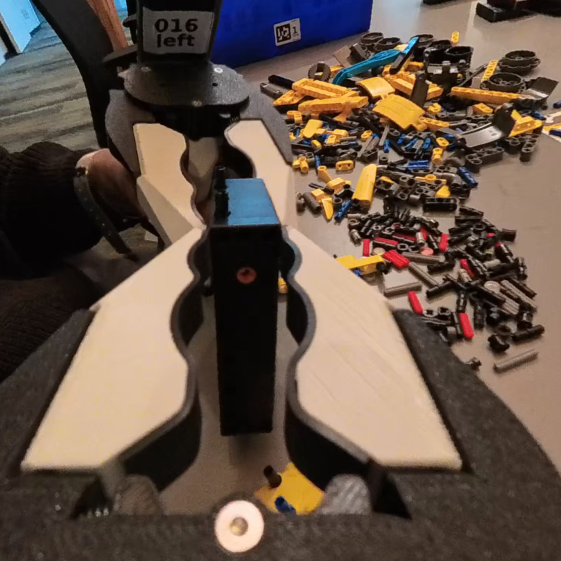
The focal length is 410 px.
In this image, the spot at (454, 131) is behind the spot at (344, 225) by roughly 2.4 in.
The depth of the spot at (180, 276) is 4.1 in.
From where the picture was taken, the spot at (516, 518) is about 2.4 in away.
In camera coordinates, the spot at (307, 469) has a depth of 3.1 in.
